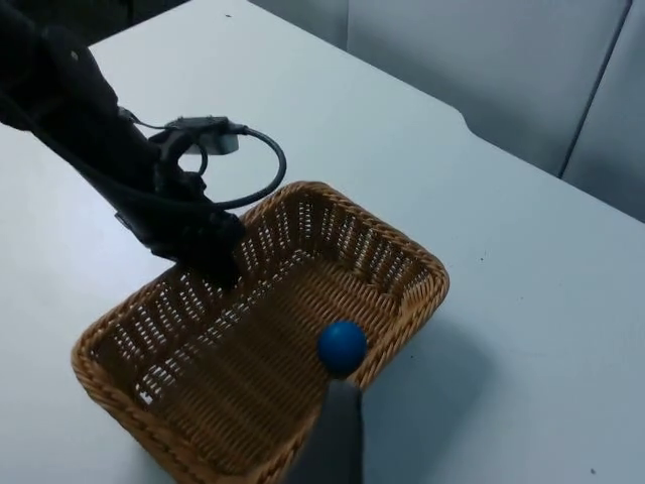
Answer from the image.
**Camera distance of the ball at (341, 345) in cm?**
53.7

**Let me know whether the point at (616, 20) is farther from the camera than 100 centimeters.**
No

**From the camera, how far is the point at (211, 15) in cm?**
97.8

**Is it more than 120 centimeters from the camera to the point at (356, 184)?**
No

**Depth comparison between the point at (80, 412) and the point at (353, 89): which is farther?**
point at (353, 89)

